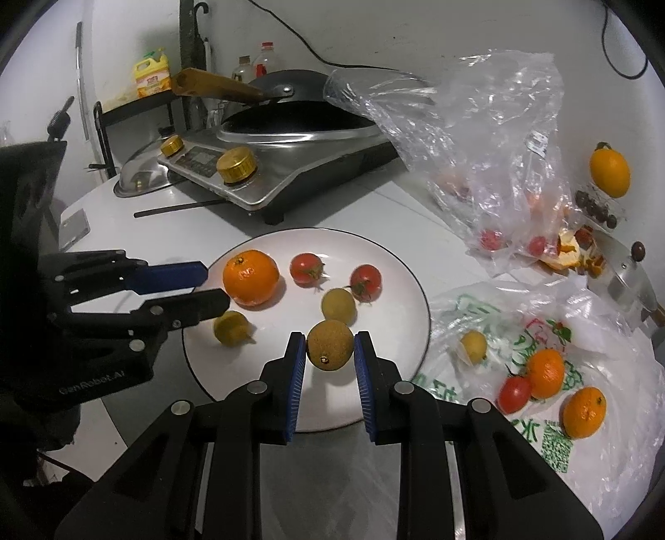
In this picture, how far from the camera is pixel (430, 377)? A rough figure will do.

That's 0.16 m.

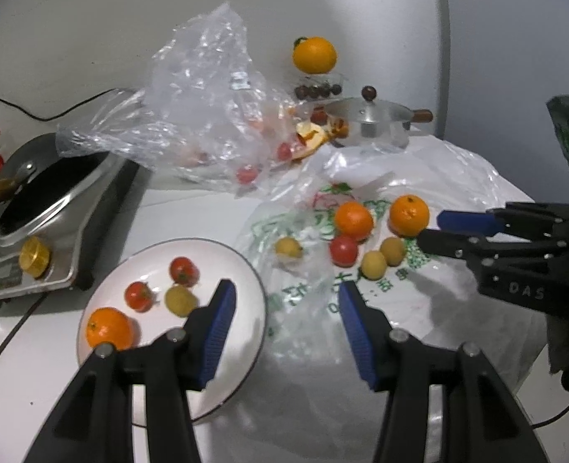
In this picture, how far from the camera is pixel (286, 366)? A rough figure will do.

That's 0.17 m.

